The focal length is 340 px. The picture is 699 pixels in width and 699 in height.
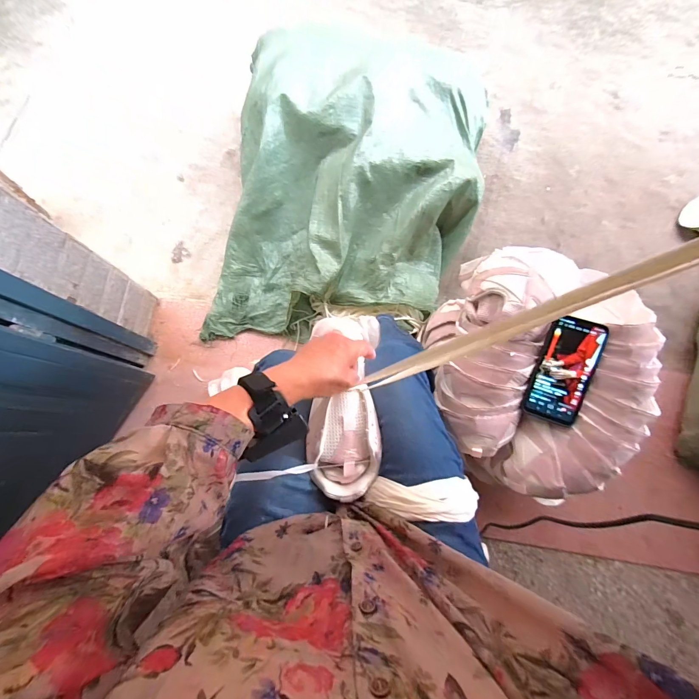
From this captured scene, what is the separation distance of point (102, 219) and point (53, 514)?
130.2 centimetres

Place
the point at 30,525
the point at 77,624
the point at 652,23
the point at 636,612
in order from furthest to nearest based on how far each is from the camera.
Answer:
the point at 652,23
the point at 636,612
the point at 30,525
the point at 77,624

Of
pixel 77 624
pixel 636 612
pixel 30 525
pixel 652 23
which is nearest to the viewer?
pixel 77 624

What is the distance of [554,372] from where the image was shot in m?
0.532

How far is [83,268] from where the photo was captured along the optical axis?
72.3 cm

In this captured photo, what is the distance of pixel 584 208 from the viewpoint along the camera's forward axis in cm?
112.2

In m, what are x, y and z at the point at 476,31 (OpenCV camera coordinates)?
(0.553, -1.386, 1.462)

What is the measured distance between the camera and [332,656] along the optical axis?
22.3cm

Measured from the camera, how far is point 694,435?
0.876m

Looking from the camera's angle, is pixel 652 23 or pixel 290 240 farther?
pixel 652 23

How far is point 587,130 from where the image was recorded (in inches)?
50.63

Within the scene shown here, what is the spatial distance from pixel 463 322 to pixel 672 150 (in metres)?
1.389

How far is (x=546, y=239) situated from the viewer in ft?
3.614

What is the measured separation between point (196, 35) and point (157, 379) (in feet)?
5.148

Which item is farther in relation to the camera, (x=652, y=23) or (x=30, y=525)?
(x=652, y=23)

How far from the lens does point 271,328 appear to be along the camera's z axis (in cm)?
96.6

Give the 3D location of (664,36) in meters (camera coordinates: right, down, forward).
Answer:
(1.336, -1.326, 1.421)

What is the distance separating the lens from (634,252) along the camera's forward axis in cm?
114.5

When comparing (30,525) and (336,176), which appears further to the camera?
(336,176)

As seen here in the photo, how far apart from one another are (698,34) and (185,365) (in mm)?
2428

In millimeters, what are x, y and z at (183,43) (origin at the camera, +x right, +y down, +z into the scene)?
(-726, -1338, 1464)

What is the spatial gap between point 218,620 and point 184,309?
3.048 feet

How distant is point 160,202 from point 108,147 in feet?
1.284
